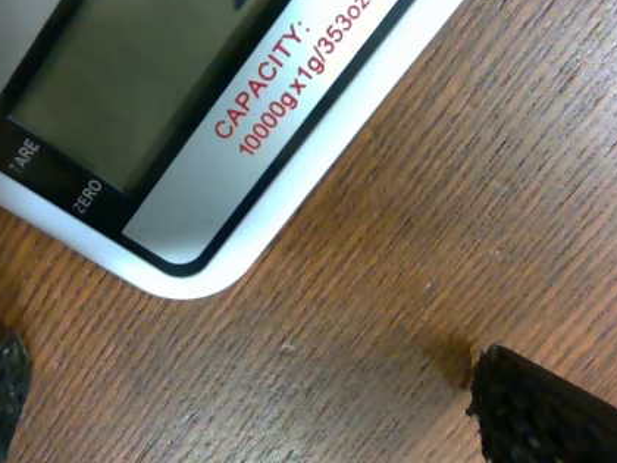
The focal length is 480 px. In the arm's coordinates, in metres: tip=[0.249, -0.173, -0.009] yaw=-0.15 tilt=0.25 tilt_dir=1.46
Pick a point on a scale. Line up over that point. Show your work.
Scale: at (138, 78)
Where the gripper would land: (254, 360)
Gap right in the picture ≈ -0.017 m
Gap up in the picture ≈ 0.055 m
Picture right, in the arm's axes = (cos(yaw), sin(yaw)) = (cos(-0.15), sin(-0.15)) = (0.989, -0.149)
Picture up, in the arm's axes = (-sin(yaw), cos(yaw)) = (0.149, 0.989)
Move = gap right × picture right + gap up × picture up = -0.017 × (0.989, -0.149) + 0.055 × (0.149, 0.989) = (-0.009, 0.057) m
Goal = tip + move = (0.249, -0.173) + (-0.009, 0.057) = (0.240, -0.116) m
Length of the move = √((-0.009)² + 0.057²) = 0.058 m
Lined up before moving (within 0.02 m)? 0.058 ≥ 0.02, so no
